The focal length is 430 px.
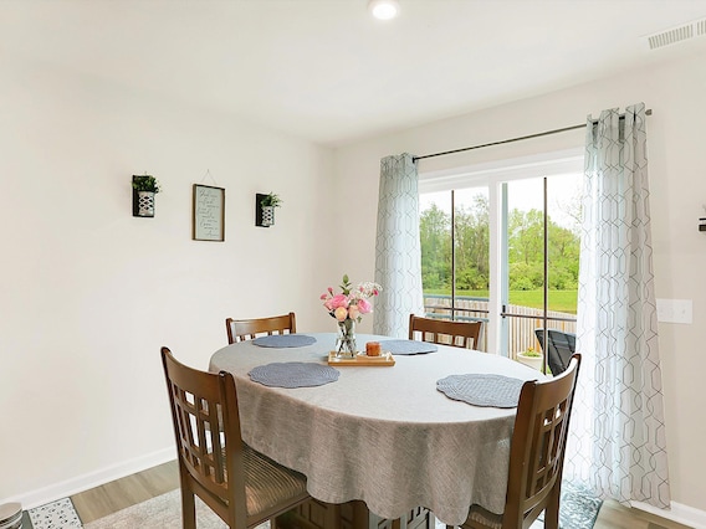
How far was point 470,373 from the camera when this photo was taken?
72.5 inches

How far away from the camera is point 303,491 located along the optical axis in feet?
5.22

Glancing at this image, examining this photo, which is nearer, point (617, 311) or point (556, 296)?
point (617, 311)

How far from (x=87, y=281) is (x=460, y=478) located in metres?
2.39

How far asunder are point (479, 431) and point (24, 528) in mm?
2353

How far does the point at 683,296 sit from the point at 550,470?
58.5 inches

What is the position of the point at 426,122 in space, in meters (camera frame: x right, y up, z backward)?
(0.58, 1.13, -3.41)

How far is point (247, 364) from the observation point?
196cm

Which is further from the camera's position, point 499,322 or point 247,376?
point 499,322

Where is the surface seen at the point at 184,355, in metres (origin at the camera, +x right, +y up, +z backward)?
(-1.22, -0.66, -3.04)

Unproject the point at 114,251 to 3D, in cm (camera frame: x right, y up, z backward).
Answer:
(-153, 8, -269)

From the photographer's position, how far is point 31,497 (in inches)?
92.1

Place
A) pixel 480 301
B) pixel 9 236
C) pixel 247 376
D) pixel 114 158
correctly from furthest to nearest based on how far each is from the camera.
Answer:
pixel 480 301
pixel 114 158
pixel 9 236
pixel 247 376

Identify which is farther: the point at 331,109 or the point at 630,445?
the point at 331,109

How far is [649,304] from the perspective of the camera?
2.37 meters

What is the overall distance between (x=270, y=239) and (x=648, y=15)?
2773 millimetres

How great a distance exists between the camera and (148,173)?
2843mm

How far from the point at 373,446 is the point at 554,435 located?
0.64 meters

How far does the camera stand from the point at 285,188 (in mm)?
3748

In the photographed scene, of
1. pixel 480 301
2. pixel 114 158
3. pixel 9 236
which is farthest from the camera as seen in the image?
pixel 480 301

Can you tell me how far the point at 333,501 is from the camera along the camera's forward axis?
139cm

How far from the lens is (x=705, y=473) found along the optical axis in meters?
2.30

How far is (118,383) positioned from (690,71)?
378cm
